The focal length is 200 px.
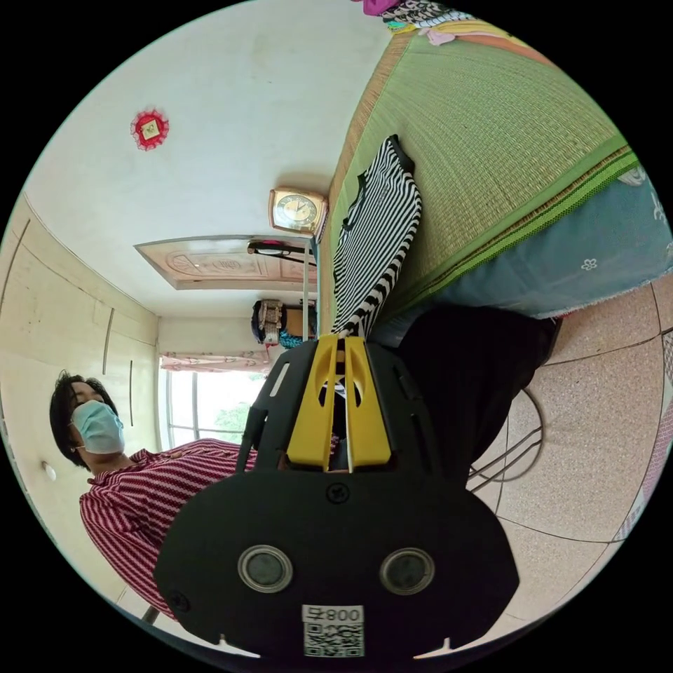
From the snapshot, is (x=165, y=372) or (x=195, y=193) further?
(x=165, y=372)

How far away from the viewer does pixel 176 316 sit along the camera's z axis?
10.133 ft

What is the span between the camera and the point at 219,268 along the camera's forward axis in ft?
6.634

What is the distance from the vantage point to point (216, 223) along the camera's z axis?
1296 millimetres

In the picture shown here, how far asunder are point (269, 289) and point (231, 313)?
122.5 centimetres

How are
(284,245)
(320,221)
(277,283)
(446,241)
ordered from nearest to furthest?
(446,241), (320,221), (284,245), (277,283)

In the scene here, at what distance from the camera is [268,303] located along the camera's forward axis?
2808 mm

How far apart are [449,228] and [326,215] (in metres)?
1.207

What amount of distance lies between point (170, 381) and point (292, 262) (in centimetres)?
362.2

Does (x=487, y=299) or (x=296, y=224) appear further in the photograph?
(x=296, y=224)

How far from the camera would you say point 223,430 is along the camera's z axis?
3.350 meters

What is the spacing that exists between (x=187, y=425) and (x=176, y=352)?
1551 millimetres

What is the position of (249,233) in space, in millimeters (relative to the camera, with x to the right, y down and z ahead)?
(-806, -976, 1510)

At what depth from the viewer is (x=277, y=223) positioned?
1.359 m

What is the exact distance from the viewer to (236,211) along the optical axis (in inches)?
47.92

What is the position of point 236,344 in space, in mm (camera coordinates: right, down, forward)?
(-1925, 47, 3392)

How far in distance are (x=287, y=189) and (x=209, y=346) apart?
3.225 metres

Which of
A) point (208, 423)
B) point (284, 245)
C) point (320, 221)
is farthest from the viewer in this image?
point (208, 423)

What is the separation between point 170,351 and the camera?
9.755 ft

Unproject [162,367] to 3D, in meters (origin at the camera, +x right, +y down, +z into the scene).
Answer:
(-3.396, 0.495, 2.857)

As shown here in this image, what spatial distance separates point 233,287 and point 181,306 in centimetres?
130.0

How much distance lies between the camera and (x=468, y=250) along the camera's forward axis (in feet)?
0.684

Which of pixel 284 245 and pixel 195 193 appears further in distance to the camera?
pixel 284 245
